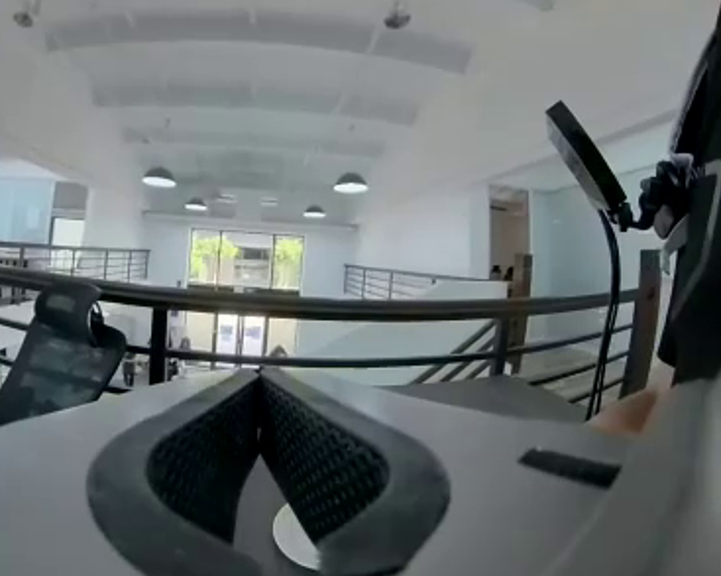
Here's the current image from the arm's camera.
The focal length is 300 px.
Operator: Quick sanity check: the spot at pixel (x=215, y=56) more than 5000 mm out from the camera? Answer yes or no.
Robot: no
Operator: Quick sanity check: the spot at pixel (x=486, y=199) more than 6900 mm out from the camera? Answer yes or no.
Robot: no
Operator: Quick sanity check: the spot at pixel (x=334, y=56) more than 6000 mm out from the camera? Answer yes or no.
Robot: no
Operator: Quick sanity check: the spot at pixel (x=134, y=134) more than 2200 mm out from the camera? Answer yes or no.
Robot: yes
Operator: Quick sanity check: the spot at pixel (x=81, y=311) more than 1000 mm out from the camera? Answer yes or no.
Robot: no
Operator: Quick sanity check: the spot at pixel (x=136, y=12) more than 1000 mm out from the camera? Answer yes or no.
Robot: yes
